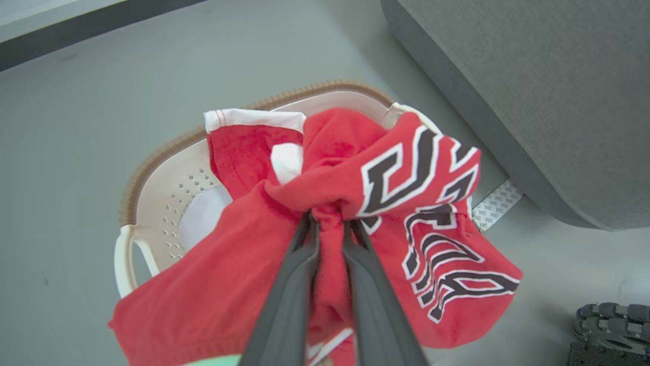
Is the basket @ (152, 187) at a shallower depth than the seat @ (532, 102)? Reply YES or NO. YES
I need the depth offset of the surface at (206, 15) relative to the floor @ (76, 126), please. Measure in millimetres. 101mm
Looking at this photo, is the surface at (438, 61) farther from the camera than the surface at (464, 30)? Reply YES or NO. YES
Checking: how far is the white cloth @ (198, 224) from my camera right now? Measure in millimetres. 290mm
Looking at this photo, what's the depth of the surface at (185, 222)? Measure in millimetres. 283mm
Check whether the distance from the camera to the surface at (595, 80) exceeds 200mm. Reply YES or NO. YES
